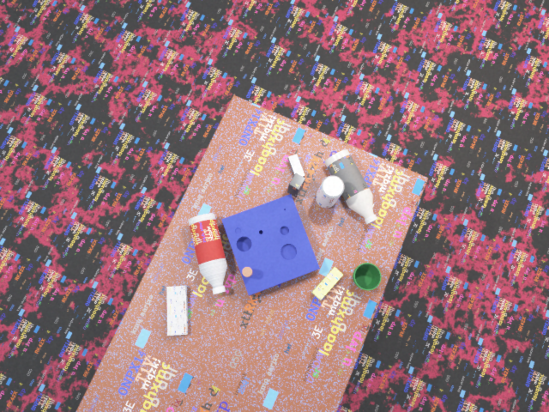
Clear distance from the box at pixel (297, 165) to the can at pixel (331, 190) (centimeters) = 5.0 centimetres
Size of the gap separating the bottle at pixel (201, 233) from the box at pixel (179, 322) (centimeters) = 4.9 centimetres
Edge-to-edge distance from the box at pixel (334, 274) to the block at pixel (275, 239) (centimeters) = 2.5 centimetres
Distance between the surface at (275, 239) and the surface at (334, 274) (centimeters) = 16.8 centimetres
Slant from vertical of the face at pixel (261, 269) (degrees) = 90 deg
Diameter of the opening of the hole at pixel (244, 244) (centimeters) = 3.7 centimetres
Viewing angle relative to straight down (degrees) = 11 deg
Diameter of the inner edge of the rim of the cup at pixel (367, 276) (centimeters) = 6.0 centimetres
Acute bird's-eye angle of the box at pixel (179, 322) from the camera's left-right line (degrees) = 87 deg
